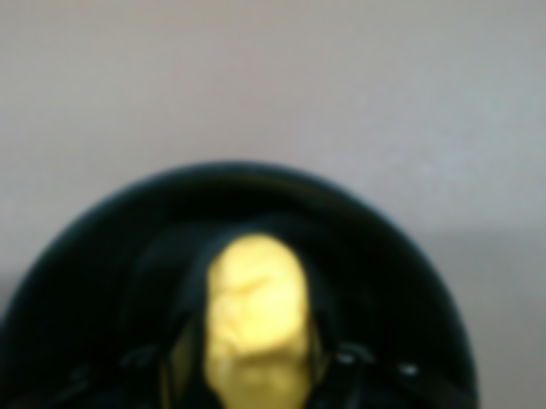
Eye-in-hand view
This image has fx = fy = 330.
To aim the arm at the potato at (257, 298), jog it 0.1 inches right and 0.9 inches up.
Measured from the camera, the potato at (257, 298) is 5.4 inches away.
